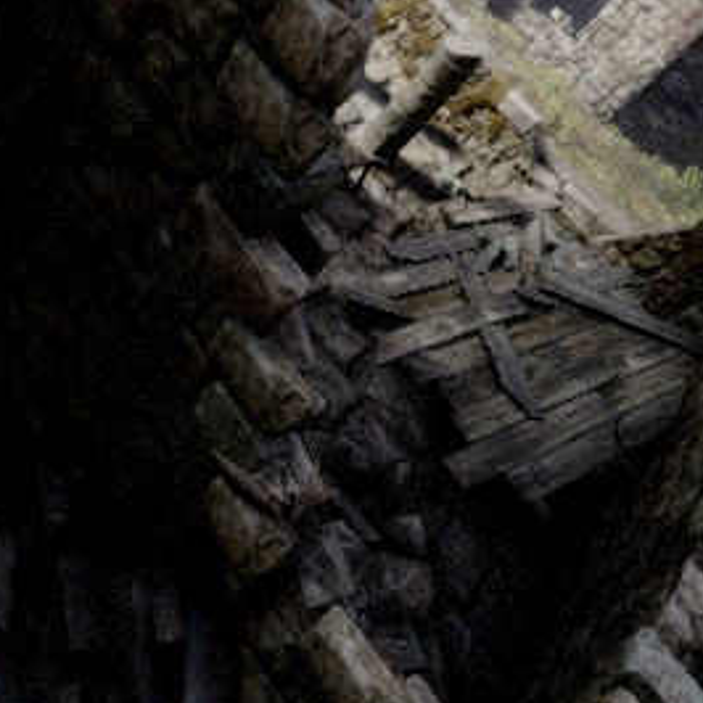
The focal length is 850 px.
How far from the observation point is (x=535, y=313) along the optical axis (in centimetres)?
1112

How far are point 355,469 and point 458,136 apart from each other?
7702 mm

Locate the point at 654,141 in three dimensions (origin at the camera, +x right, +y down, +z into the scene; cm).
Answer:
(950, -676, 2639)

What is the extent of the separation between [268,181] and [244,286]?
2.08 feet

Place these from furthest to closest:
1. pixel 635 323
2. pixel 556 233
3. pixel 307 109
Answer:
pixel 556 233
pixel 635 323
pixel 307 109

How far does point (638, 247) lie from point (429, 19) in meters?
4.91

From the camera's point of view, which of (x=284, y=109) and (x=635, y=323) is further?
(x=635, y=323)

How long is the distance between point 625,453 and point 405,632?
422 centimetres

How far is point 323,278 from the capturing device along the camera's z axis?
983 centimetres

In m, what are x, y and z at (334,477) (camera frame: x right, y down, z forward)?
(-0.17, 1.04, 7.95)

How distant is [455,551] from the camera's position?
8721 millimetres

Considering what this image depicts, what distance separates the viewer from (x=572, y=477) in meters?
9.53

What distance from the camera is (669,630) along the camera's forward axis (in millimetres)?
6765

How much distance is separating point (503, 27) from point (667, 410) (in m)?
16.7

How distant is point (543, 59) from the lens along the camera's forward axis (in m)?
24.5

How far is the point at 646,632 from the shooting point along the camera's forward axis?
659 centimetres

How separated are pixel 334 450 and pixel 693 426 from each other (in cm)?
433

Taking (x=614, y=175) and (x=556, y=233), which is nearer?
(x=556, y=233)

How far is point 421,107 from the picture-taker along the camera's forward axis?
11.2m

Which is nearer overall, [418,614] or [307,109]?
[307,109]

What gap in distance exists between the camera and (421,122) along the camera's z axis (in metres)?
11.4

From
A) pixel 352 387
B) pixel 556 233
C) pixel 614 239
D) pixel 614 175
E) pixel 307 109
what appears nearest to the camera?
pixel 307 109

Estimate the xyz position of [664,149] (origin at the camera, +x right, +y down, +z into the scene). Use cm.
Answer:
(967, -641, 2604)
